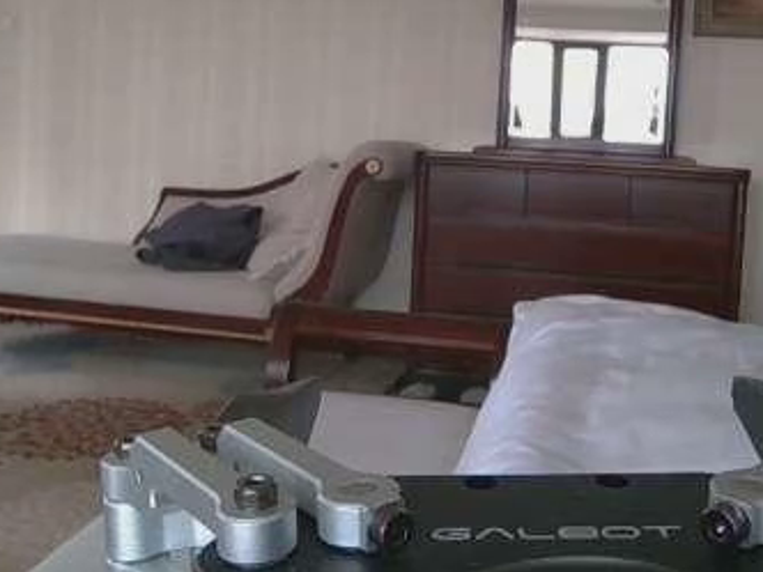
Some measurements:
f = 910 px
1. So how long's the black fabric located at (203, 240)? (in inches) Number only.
17.6
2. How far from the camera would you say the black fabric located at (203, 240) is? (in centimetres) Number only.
330.2
